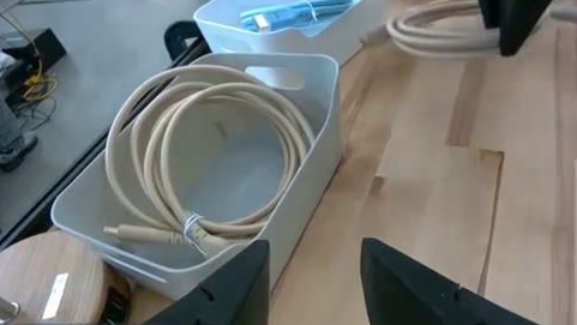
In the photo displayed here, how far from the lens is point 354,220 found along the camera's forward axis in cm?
28.3

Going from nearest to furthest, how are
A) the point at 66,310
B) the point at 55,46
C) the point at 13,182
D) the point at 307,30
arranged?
the point at 66,310, the point at 307,30, the point at 13,182, the point at 55,46

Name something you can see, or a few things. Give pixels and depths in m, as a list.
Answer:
- grey tray [319,146]: 0.275 m

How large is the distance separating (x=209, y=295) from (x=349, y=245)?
0.210m

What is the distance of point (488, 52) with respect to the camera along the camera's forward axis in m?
0.337

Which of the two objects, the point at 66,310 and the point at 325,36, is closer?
the point at 66,310

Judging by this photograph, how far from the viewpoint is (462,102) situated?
1.135 feet

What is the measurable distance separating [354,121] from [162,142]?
6.84 inches

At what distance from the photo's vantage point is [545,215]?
9.88 inches

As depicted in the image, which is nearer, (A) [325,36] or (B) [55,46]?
(A) [325,36]

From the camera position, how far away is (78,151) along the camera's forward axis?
198.2 centimetres

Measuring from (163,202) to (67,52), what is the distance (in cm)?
321.7

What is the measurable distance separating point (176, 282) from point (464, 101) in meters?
0.282

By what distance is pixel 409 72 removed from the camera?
0.395m

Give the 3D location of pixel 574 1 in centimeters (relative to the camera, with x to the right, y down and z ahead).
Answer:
(29.4, -16.5, 41.3)

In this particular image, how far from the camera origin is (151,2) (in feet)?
10.699

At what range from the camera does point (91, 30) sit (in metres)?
3.128

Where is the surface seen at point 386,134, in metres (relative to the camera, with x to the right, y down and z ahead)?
(0.085, -0.023, 0.339)
